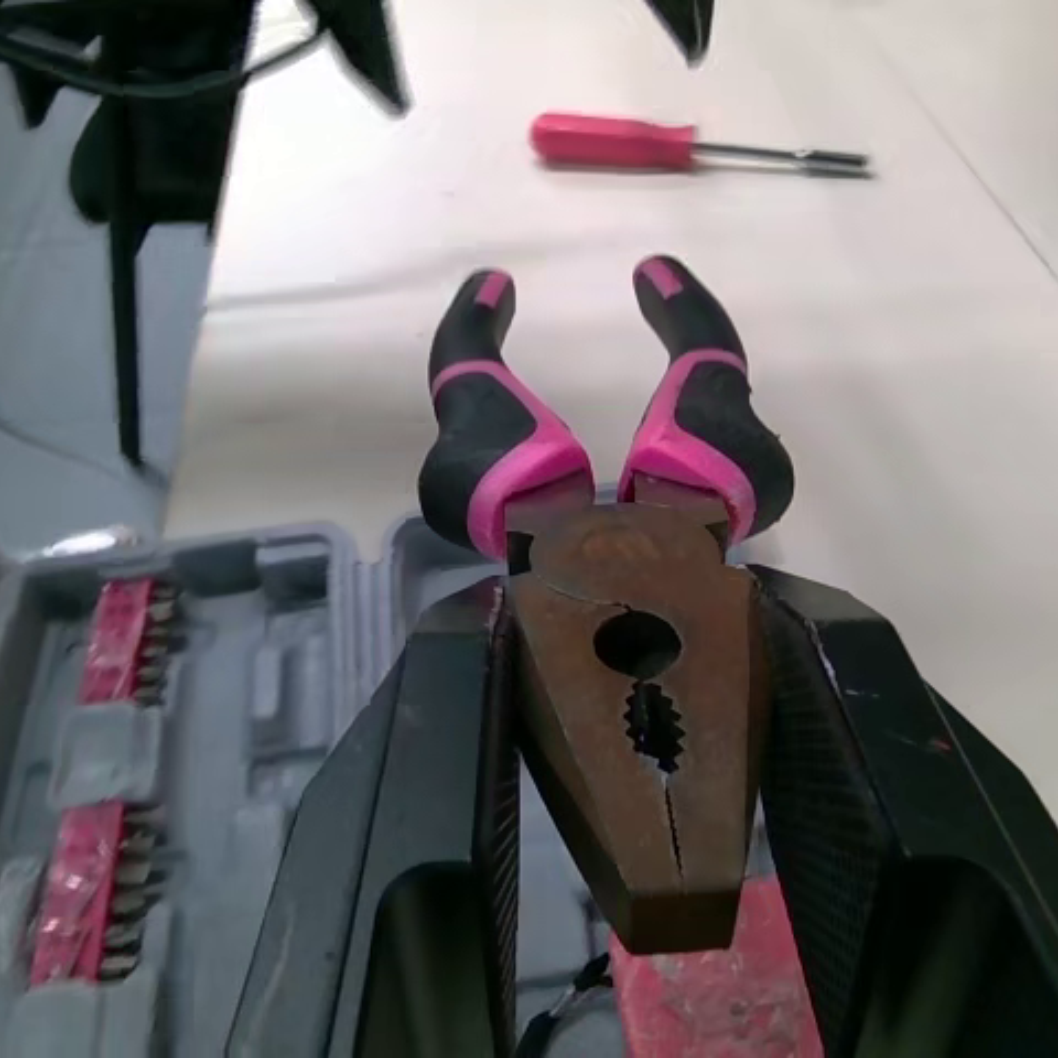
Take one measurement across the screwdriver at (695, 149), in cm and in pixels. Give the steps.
Real size: about 17.6 cm
Endpoints: (531, 136), (867, 164)
Apparent size = sqrt((867 - 531)^2 + (164 - 136)^2) = 337 px
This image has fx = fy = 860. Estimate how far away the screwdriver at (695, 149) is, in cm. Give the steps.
Distance = focal length * real size / apparent size = 860 * 17.6 / 337 = 44.9 cm
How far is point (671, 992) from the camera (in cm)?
20.9
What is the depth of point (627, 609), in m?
0.08
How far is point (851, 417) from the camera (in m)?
0.35
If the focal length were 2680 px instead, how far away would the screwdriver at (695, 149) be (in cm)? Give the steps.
Distance = focal length * real size / apparent size = 2680 * 17.6 / 337 = 140.0 cm
